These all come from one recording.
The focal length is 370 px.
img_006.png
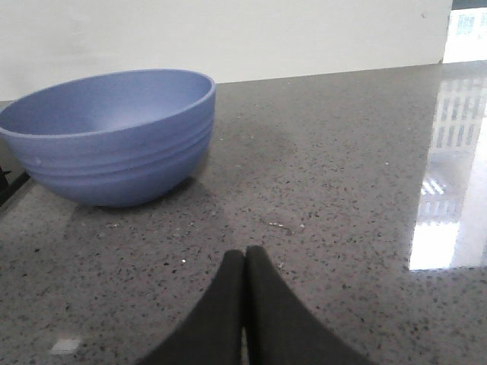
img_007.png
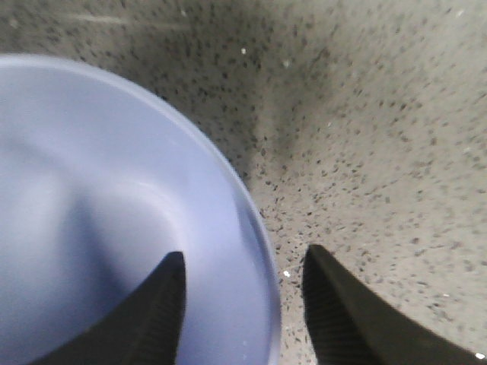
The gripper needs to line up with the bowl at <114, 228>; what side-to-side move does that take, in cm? 6.1 cm left.
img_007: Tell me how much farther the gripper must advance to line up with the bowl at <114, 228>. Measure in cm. Approx. 5.6 cm.
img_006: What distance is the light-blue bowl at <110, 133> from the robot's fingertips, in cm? Approx. 12.5 cm.
